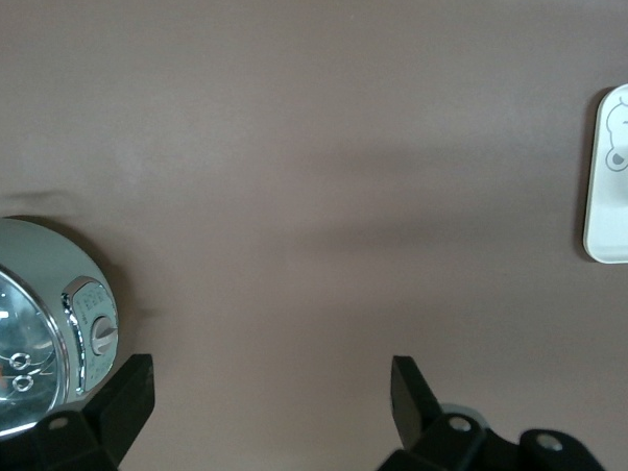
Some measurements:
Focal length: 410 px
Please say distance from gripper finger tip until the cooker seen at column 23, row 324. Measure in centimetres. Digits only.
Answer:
40.7
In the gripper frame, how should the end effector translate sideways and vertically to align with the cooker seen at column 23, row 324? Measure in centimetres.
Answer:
left: 29.3, down: 7.2
